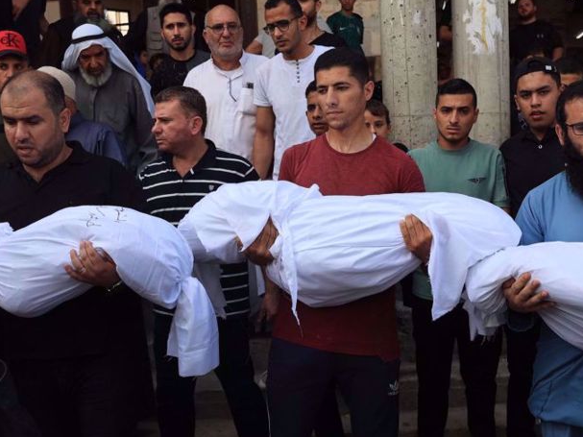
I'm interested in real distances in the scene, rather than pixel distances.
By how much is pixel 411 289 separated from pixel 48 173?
1748mm

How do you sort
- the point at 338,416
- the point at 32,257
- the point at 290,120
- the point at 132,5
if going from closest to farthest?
the point at 32,257 < the point at 338,416 < the point at 290,120 < the point at 132,5

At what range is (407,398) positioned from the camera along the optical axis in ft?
14.7

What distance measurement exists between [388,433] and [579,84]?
1.47m

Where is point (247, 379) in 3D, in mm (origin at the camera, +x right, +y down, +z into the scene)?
(-203, 744, 3769)

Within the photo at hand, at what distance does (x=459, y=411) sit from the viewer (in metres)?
4.41

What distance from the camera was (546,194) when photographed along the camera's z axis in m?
2.97

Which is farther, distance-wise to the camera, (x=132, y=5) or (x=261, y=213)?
(x=132, y=5)

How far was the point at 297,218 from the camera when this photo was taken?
2820 mm

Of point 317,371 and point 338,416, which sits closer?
point 317,371

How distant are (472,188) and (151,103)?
2207 mm

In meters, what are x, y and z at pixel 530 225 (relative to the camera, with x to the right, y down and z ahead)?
(0.88, 0.02, 2.97)

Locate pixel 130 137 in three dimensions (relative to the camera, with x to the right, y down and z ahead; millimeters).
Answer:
(-966, -483, 4957)

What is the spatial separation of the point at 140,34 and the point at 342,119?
4.66 metres

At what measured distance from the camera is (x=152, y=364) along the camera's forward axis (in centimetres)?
497

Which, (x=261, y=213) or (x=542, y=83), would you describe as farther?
(x=542, y=83)

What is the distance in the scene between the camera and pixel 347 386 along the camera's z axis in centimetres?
307

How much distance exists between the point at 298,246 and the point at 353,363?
1.80ft

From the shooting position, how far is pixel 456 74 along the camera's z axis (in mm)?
5507

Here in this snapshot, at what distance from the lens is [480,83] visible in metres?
5.36

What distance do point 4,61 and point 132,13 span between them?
27.5ft

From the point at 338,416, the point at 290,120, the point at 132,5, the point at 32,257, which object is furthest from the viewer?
the point at 132,5

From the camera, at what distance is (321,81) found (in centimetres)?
325
